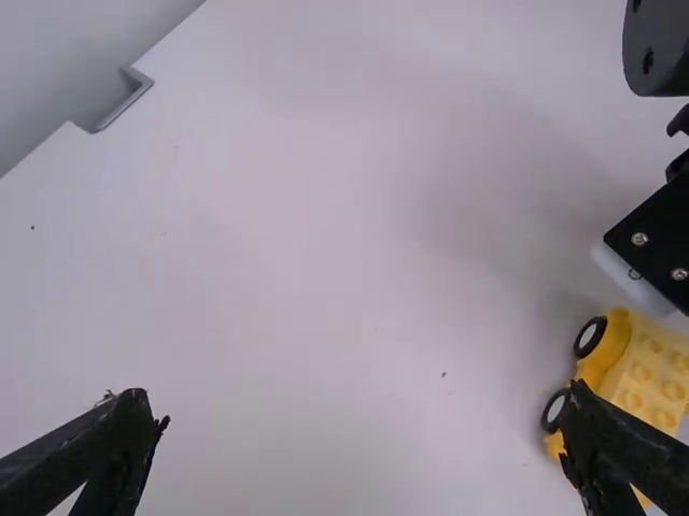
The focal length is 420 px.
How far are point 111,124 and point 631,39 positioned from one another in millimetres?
340

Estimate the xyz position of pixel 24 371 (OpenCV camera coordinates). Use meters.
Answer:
(-0.202, 0.067, 0.255)

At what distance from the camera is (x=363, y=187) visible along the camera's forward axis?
30.1 cm

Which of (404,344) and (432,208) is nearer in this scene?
(404,344)

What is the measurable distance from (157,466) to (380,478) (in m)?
0.12

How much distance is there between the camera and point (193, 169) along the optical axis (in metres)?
0.31

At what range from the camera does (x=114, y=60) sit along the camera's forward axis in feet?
1.18

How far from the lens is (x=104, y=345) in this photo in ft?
0.85

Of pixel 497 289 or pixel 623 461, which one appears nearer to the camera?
pixel 623 461

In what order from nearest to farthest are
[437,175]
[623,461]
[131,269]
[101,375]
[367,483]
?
[623,461]
[367,483]
[101,375]
[131,269]
[437,175]

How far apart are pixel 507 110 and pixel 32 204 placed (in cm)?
36.0

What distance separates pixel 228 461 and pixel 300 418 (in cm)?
4.6

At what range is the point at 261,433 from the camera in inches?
9.46

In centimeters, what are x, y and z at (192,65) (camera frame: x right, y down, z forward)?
(-13.5, -16.5, 34.8)

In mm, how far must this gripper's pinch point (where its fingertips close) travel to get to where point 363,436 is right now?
159

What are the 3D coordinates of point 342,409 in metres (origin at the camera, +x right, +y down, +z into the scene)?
(-0.006, 0.086, 0.245)

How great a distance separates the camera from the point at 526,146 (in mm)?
313

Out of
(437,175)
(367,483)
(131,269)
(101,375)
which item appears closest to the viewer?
(367,483)

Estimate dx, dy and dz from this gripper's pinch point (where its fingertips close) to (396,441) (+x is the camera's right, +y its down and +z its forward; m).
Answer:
(0.024, 0.068, 0.143)

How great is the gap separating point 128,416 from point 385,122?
0.935 ft

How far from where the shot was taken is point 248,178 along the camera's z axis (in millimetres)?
305

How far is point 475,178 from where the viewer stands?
0.30 metres

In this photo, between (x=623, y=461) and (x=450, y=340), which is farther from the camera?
(x=450, y=340)

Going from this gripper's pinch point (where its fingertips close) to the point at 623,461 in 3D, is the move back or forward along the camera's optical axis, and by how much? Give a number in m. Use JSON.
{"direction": "back", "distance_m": 0.021}

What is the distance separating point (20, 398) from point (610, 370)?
33.9 cm

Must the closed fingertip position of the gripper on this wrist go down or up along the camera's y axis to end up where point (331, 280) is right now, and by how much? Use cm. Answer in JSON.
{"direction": "up", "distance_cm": 2.3}

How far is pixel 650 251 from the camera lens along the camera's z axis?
0.587ft
